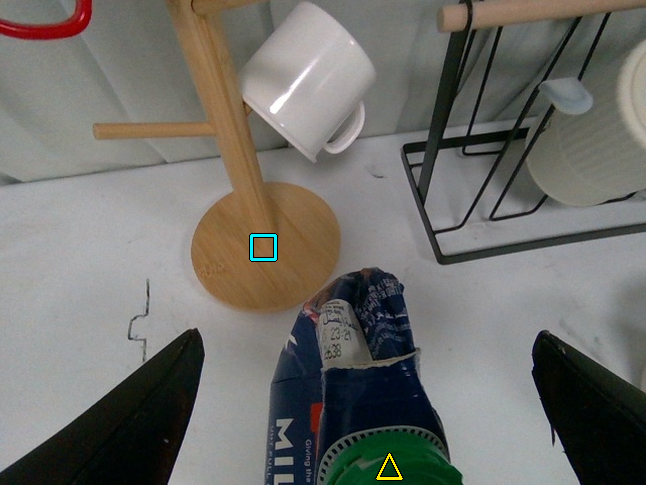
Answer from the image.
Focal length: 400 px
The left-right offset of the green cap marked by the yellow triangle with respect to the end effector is 3 mm to the right.
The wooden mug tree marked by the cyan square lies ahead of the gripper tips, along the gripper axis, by 205 mm.
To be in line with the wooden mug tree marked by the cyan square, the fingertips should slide 56 mm to the left.
